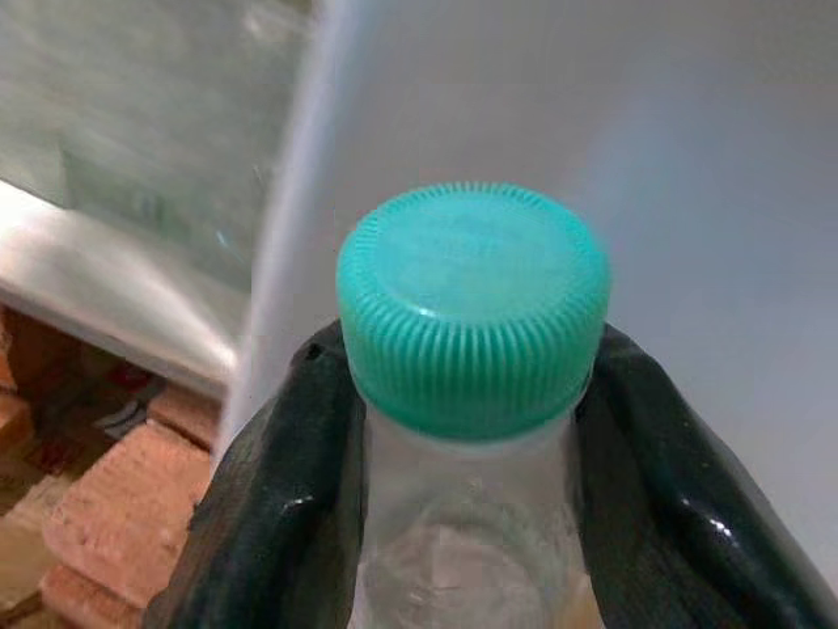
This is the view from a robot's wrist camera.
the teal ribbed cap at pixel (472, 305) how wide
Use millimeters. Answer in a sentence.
In reality, the teal ribbed cap at pixel (472, 305) is 34 millimeters wide.
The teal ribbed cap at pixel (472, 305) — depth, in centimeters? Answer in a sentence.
The distance between the lens and the teal ribbed cap at pixel (472, 305) is 6.1 centimeters.
